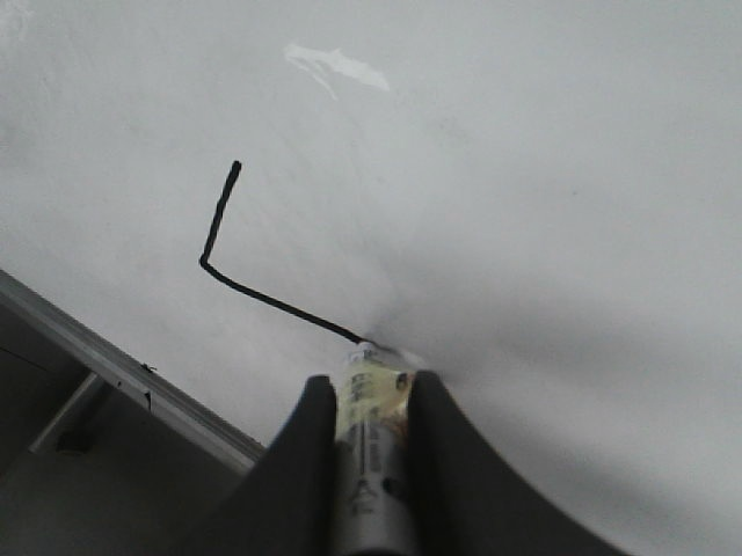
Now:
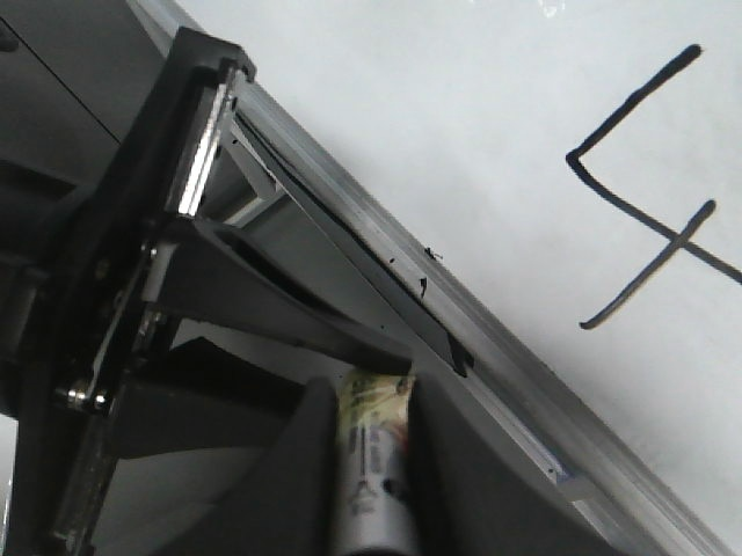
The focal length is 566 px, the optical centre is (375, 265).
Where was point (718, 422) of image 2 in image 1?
hidden
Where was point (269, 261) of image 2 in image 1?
moved
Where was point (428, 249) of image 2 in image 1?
[144, 365]
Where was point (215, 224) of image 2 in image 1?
moved
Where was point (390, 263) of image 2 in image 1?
[118, 386]
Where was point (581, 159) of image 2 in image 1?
[208, 261]
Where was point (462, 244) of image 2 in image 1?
[164, 353]
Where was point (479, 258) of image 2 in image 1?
[179, 362]
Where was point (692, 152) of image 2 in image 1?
[267, 239]
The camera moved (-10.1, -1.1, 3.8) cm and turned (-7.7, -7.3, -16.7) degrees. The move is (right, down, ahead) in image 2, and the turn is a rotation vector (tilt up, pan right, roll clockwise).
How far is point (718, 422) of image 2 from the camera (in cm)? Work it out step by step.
In image 1: hidden, so can't triangulate
Estimated depth ~ 18.4 cm
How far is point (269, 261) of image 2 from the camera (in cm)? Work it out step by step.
In image 1: it moved, so can't triangulate
Estimated depth ~ 15.3 cm
